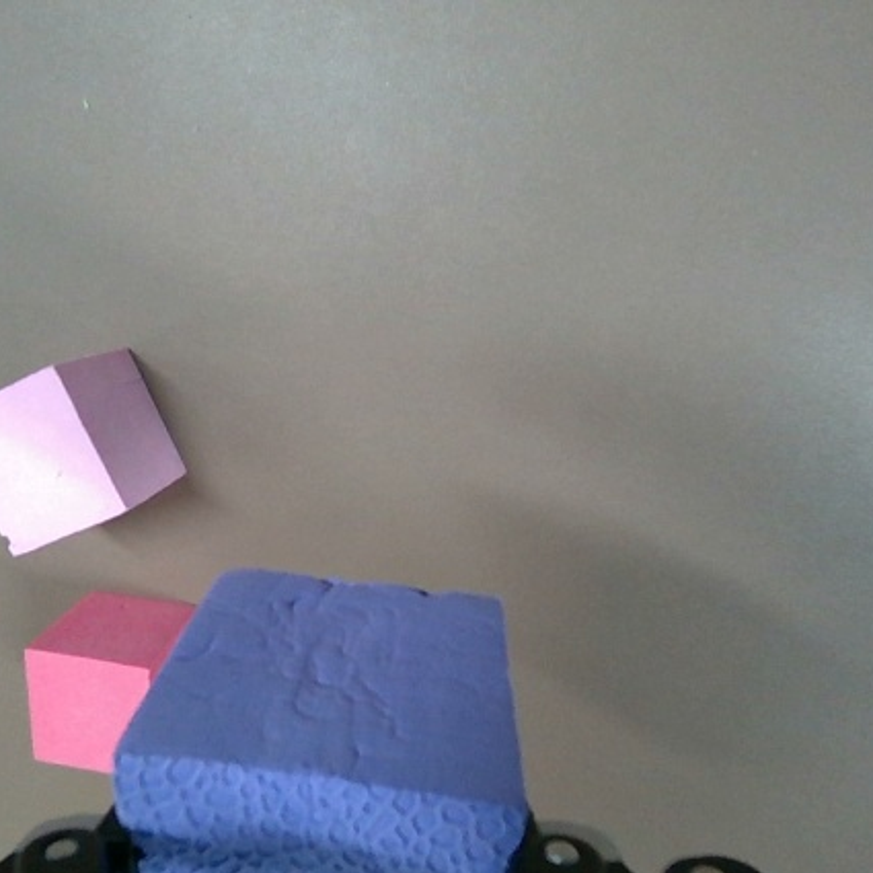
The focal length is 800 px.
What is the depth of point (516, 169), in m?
0.308
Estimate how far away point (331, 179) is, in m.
0.321
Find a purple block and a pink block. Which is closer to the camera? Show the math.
Purple block: at (323, 800), depth ≈ 11.4 cm
Pink block: at (62, 450), depth ≈ 31.4 cm
Compare the depths: 11.4 < 31.4
Closer to the camera: purple block
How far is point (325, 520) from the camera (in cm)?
36.8
